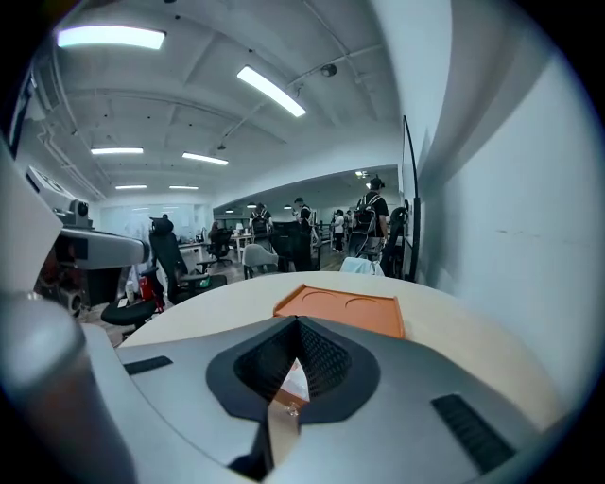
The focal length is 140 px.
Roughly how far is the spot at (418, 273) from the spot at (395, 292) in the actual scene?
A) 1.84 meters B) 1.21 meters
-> A
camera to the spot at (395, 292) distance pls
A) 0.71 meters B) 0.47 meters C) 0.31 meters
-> B
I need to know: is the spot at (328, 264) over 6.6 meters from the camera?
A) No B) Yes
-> A
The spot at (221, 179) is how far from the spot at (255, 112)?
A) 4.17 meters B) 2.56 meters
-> A
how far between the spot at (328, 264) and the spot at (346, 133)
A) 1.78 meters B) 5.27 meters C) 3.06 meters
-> C
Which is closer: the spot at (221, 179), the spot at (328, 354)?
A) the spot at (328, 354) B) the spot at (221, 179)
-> A
